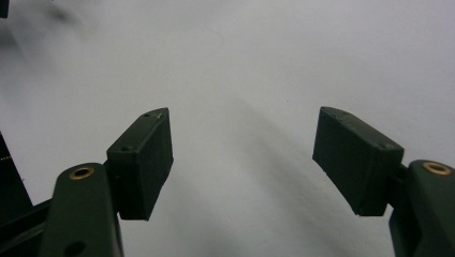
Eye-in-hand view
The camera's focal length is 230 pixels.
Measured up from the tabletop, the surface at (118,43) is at 0.0 inches.
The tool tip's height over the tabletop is 1.7 inches.
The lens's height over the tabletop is 5.8 inches.
